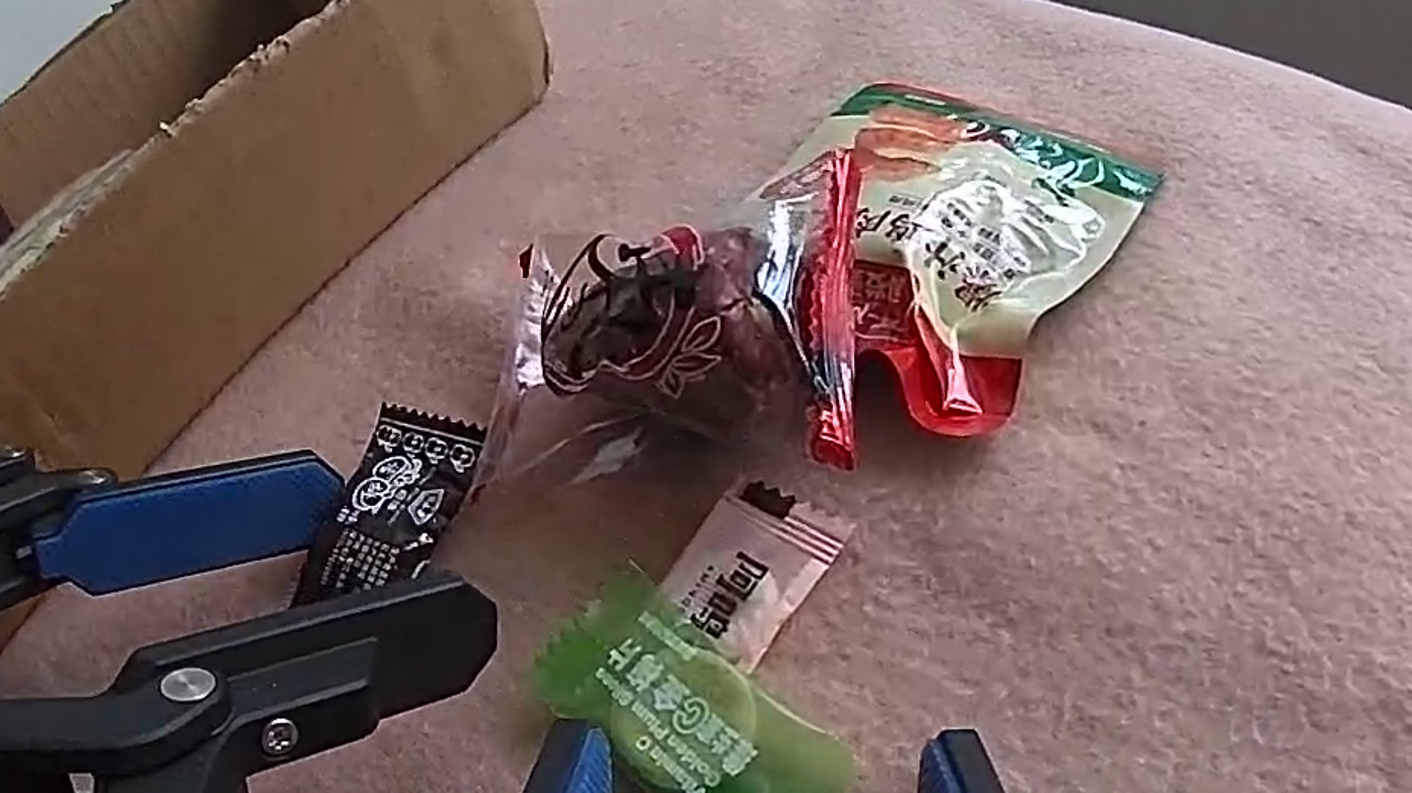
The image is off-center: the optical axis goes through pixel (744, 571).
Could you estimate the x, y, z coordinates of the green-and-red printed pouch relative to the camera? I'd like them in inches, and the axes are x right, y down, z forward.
[1.7, -2.0, 6.6]

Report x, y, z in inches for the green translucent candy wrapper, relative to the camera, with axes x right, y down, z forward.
[-0.3, 1.3, 5.1]

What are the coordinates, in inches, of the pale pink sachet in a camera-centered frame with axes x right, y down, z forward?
[0.1, 0.3, 5.8]

